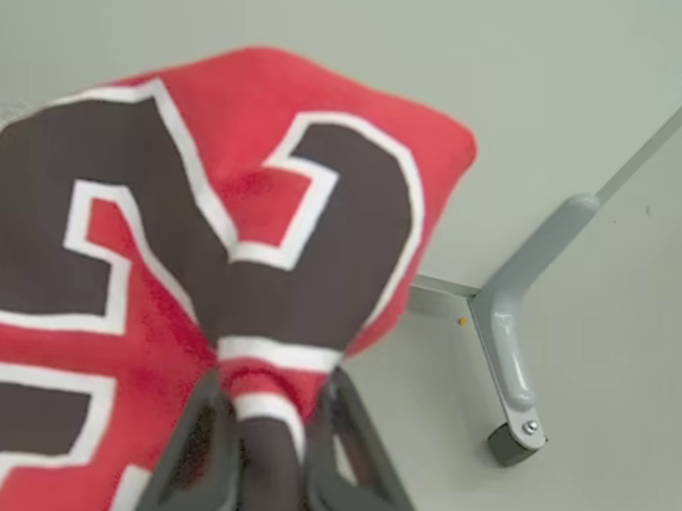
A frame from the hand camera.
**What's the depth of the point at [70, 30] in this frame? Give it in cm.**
62.1 cm

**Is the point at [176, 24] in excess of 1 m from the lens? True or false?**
False

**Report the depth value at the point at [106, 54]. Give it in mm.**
643 mm

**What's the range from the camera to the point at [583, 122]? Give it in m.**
0.814 m

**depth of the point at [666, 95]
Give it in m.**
0.802 m

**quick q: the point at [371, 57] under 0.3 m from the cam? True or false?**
False

